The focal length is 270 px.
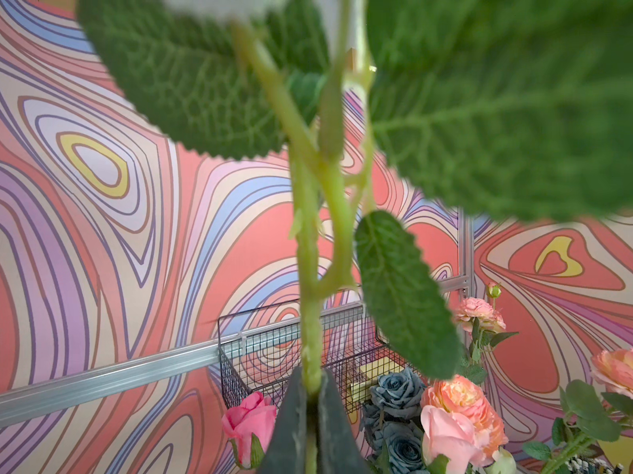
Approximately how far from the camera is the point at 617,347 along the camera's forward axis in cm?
61.1

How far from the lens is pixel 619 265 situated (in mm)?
597

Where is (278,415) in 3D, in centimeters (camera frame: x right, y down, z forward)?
(-1.1, 4.6, 7.4)

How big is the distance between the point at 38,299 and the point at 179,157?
265mm

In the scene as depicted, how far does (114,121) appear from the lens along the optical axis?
15.36 inches

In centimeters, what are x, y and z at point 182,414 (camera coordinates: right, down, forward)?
(-23.0, 28.5, 45.1)

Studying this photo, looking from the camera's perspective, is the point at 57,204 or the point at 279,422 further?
the point at 57,204

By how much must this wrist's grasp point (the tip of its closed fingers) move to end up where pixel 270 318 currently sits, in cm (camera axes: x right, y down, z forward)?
(-9.1, 10.7, 44.3)

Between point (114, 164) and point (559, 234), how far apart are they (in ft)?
3.142

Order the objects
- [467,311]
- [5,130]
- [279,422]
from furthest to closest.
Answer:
[467,311] > [5,130] > [279,422]

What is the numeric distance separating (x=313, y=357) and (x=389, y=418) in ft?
1.219

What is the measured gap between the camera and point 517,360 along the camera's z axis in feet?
2.561

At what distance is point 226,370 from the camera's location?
46.2 centimetres

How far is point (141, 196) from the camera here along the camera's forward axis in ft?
1.351

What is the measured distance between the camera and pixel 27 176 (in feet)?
1.107

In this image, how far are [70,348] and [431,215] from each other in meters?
0.842

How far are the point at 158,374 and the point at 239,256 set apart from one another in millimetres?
219

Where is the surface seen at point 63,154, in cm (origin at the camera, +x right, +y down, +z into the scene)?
(-35.4, -10.8, 35.8)

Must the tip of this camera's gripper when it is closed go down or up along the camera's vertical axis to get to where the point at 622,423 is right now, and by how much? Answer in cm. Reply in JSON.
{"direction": "down", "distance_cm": 14.4}

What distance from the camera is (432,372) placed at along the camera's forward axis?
8.0cm

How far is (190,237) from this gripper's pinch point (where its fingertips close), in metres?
0.420

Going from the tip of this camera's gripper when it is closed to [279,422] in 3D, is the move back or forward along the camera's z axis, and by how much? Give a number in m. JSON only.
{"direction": "back", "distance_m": 0.025}

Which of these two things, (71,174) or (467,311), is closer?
(71,174)

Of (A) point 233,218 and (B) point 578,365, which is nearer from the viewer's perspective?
(A) point 233,218

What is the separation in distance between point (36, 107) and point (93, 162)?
0.085 meters

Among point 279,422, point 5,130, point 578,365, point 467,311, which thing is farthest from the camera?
point 578,365

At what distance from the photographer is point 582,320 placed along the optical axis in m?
0.657
